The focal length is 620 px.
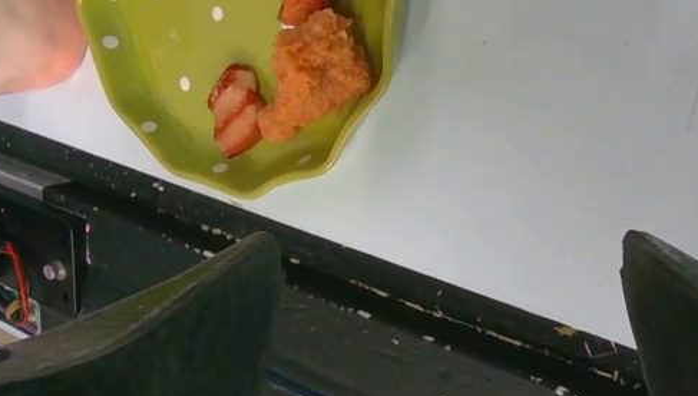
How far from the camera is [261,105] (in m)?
0.301

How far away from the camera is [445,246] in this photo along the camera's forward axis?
0.925 feet

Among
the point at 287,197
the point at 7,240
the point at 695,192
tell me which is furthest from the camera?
the point at 7,240

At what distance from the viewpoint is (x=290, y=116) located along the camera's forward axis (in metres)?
0.268

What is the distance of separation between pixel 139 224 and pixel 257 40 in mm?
153

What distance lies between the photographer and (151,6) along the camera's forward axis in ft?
1.107

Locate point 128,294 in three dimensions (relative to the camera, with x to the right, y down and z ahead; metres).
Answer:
(-0.136, 0.060, 0.418)

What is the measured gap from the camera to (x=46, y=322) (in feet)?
1.556

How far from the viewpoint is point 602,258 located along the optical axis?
0.789ft

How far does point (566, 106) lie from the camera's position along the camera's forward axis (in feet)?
0.767

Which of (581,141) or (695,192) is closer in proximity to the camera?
(695,192)

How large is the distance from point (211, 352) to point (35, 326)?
43.0cm

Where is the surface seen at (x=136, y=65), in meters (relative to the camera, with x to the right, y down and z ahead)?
(-0.111, -0.071, 0.350)

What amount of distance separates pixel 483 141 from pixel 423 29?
5.5cm

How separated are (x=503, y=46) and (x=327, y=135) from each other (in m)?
0.090

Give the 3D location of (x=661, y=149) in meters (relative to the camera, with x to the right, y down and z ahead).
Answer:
(0.118, -0.018, 0.217)

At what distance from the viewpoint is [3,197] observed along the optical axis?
454 millimetres

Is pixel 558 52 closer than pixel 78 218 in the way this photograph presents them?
Yes

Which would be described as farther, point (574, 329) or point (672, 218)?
point (574, 329)

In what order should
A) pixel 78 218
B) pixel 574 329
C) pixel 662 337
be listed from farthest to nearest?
pixel 78 218 > pixel 574 329 > pixel 662 337

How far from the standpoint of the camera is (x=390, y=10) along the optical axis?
24.1 cm

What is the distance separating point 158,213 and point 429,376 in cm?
19.7

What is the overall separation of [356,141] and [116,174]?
0.188 meters
